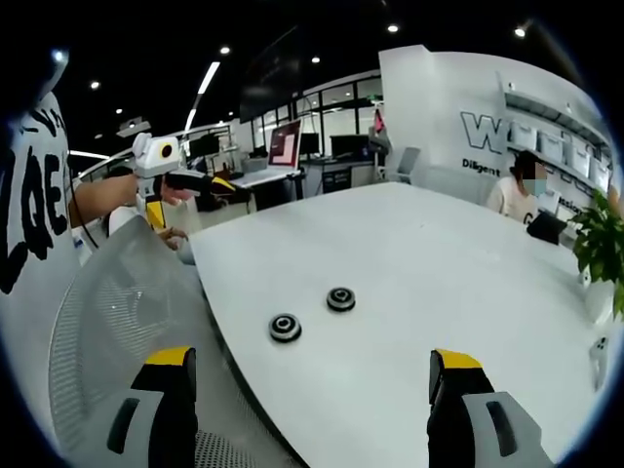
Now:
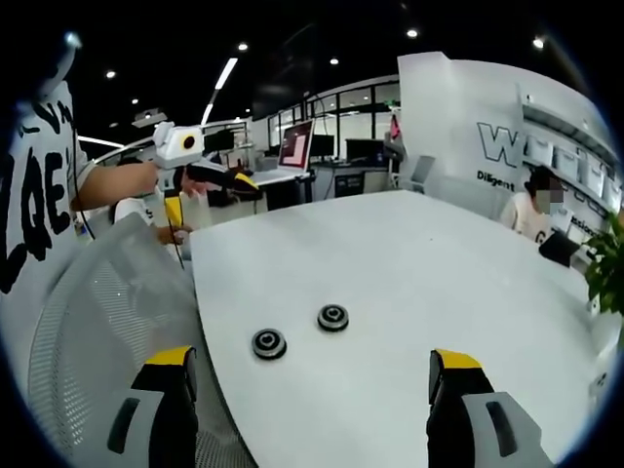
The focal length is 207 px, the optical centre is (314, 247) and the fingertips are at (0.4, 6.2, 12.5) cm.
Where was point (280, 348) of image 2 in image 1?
[295, 330]
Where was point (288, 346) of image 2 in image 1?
[302, 329]
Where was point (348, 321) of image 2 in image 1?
[355, 301]
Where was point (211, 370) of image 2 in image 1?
[227, 360]
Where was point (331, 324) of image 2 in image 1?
[340, 304]
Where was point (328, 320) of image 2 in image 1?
[336, 301]
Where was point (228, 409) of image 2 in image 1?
[253, 396]
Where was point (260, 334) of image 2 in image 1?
[276, 319]
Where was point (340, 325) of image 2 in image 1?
[348, 305]
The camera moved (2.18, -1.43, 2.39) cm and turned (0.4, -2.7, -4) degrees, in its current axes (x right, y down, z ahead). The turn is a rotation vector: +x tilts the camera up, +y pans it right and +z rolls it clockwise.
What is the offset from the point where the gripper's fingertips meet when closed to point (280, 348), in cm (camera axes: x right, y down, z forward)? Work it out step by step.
In image 1: (295, 330)
Lens distortion: too large to triangulate
Depth by eye ≈ 22.3 cm
Right of the camera ≈ -4.0 cm
Down from the camera ≈ 11.9 cm
Offset = (right, down, depth) − fingertips = (-4.0, 11.9, 22.3) − (0.4, 6.2, 12.5) = (-4.4, 5.7, 9.8) cm
Between the fingers? no
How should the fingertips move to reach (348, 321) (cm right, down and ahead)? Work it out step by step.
In image 1: (355, 301)
Lens distortion: too large to triangulate
Depth by eye ≈ 26.9 cm
Right of the camera ≈ 4.7 cm
Down from the camera ≈ 10.1 cm
Offset = (right, down, depth) − fingertips = (4.7, 10.1, 26.9) − (0.4, 6.2, 12.5) = (4.3, 3.9, 14.4) cm
Between the fingers? no
